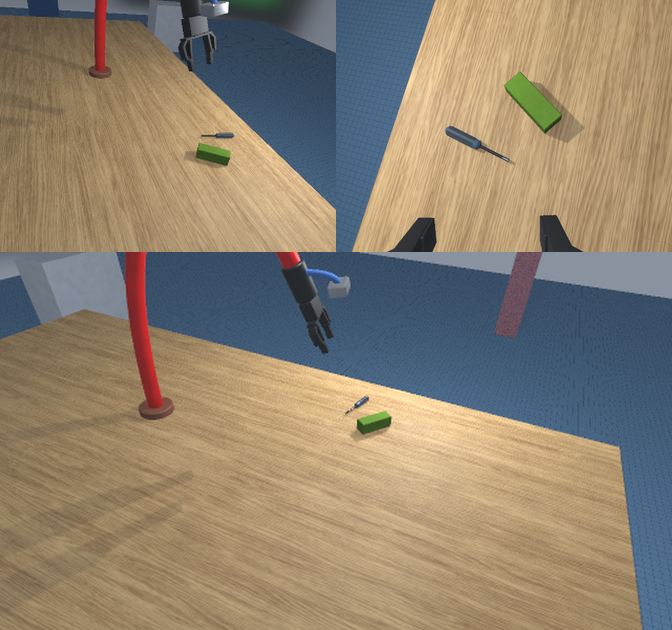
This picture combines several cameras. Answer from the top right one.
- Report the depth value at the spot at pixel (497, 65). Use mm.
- About 388 mm
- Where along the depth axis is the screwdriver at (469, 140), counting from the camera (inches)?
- About 14.0 in
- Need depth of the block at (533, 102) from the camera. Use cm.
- About 33.2 cm
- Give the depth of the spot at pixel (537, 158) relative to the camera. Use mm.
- About 349 mm
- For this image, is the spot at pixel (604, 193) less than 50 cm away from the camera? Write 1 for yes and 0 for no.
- 1
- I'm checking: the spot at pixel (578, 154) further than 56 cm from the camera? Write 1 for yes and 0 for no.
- 0
